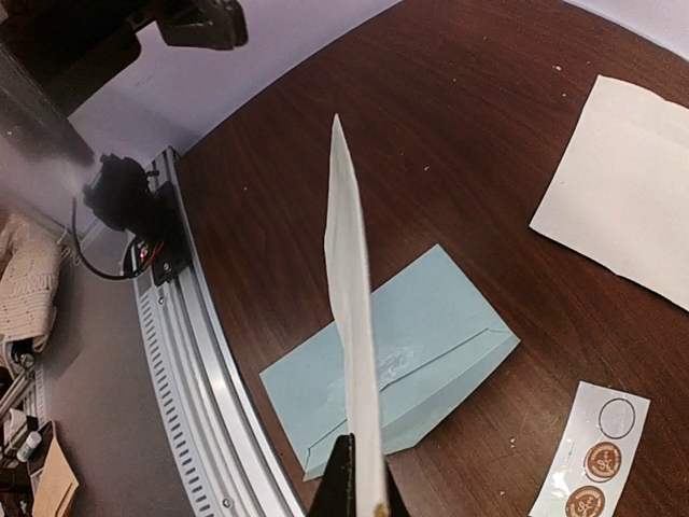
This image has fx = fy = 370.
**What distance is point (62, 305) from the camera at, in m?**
0.568 meters

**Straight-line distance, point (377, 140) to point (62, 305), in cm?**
66.4 centimeters

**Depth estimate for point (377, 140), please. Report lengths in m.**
0.428 meters

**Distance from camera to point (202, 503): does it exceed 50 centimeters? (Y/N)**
N

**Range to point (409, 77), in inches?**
18.2 inches

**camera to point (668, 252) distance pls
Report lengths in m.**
0.242 meters

